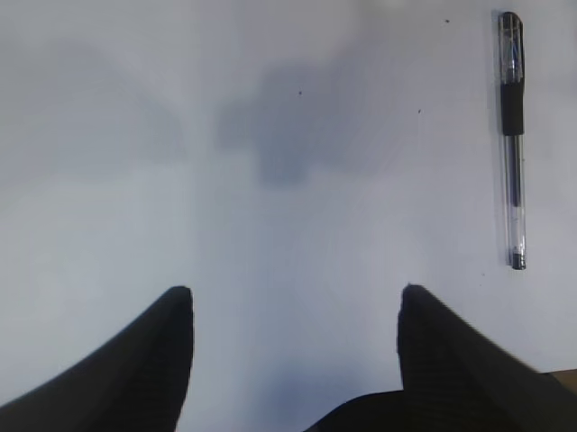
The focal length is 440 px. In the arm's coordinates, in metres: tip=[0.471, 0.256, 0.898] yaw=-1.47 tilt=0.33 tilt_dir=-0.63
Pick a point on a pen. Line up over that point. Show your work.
Pen: pixel (511, 56)
Where the gripper would land: (243, 231)
Offset right in the image ≈ 0.152 m
Offset up in the image ≈ 0.097 m
Image right, in the arm's axes = (cos(yaw), sin(yaw)) = (cos(-1.47), sin(-1.47)) = (0.101, -0.995)
Image up, in the arm's axes = (-sin(yaw), cos(yaw)) = (0.995, 0.101)
Move = offset right * image right + offset up * image up = 0.152 * (0.101, -0.995) + 0.097 * (0.995, 0.101) = (0.112, -0.141) m
Goal = tip + move = (0.471, 0.256) + (0.112, -0.141) = (0.583, 0.115) m
Distance to move = sqrt(0.112^2 + (-0.141)^2) = 0.180 m
Lined up already (within 0.02 m)? 0.180 >= 0.02, so no
